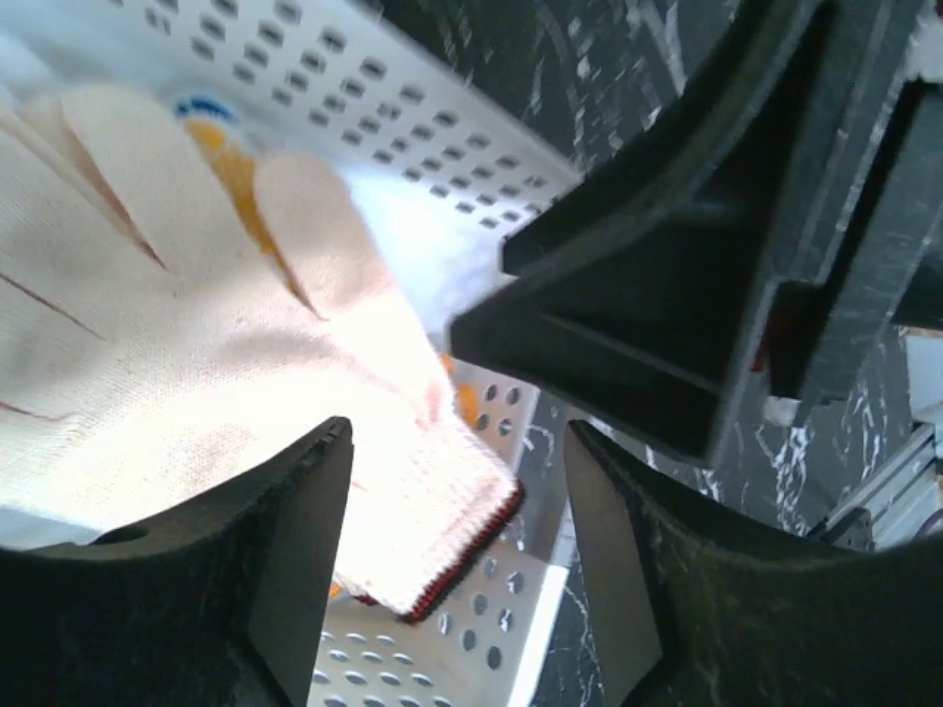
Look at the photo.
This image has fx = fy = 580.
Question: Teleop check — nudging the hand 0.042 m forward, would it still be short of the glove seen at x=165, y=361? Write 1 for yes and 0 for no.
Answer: 0

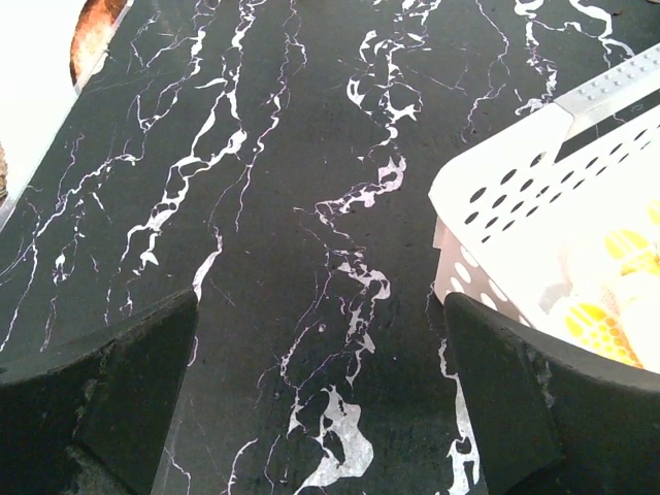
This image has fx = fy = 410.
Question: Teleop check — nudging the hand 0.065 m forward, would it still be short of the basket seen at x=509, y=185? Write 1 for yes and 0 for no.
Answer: 0

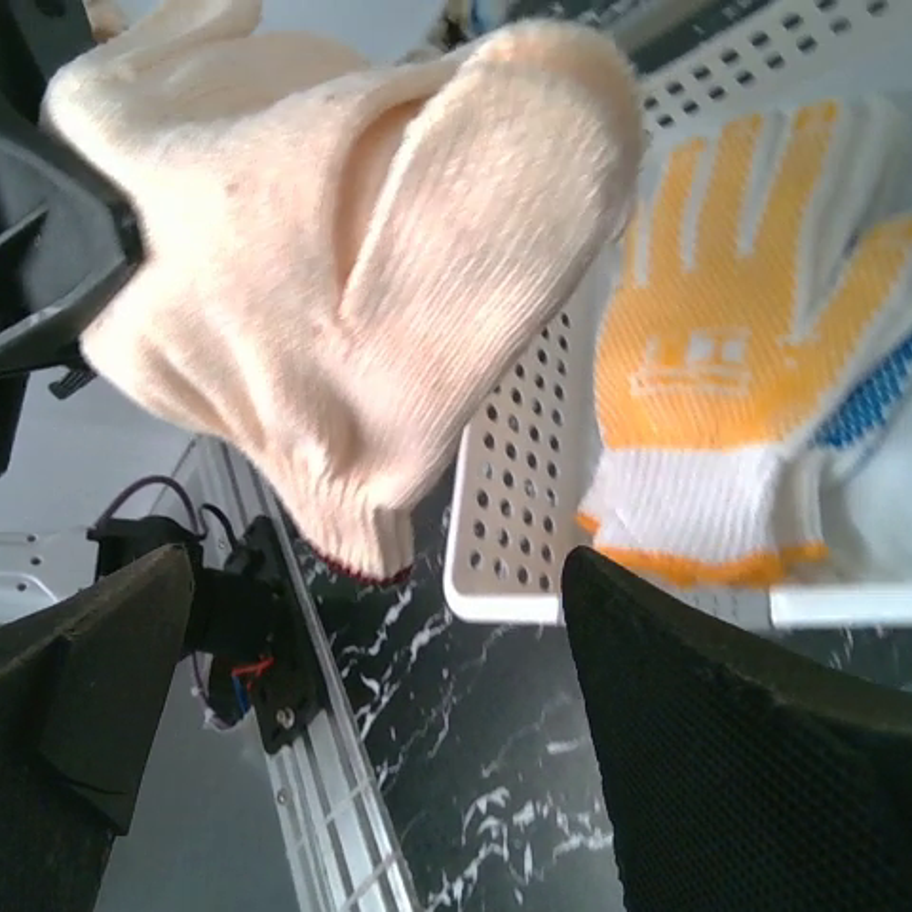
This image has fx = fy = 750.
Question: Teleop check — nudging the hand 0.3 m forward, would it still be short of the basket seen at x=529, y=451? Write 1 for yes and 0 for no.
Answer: 0

